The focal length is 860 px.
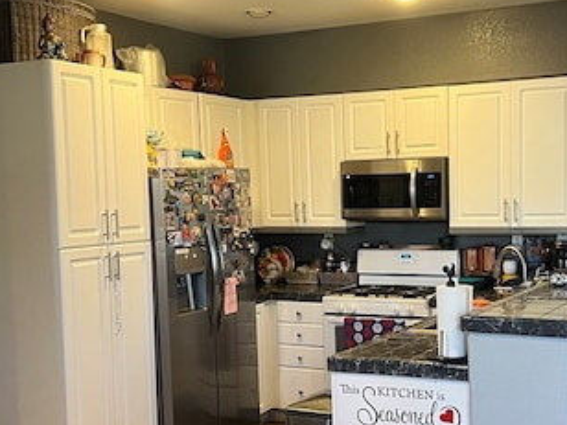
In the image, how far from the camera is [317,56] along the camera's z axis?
591 cm

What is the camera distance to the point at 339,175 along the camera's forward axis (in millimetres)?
5726

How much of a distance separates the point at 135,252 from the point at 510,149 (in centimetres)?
225

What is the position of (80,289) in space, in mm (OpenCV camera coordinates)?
(-965, 372, 4186)

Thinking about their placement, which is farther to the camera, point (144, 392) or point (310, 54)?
point (310, 54)

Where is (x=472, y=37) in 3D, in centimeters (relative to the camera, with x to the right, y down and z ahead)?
(118, -108, 538)

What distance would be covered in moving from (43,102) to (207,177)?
3.80ft

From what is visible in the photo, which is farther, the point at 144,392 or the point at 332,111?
the point at 332,111

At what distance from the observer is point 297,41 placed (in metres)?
5.98

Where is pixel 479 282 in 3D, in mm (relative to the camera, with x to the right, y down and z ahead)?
(1233, 439, 5343)

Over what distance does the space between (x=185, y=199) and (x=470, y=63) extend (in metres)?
2.00

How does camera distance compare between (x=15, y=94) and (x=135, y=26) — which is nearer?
(x=15, y=94)

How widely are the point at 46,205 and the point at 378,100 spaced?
237cm

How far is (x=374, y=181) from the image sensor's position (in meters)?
5.53

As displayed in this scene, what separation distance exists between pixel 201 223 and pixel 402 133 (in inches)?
57.6

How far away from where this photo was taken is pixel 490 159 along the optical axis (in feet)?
16.8

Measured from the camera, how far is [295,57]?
236 inches

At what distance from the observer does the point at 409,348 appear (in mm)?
3419

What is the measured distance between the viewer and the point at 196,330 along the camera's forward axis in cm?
481

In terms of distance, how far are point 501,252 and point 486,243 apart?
0.58 ft

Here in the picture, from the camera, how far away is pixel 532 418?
2.93 meters
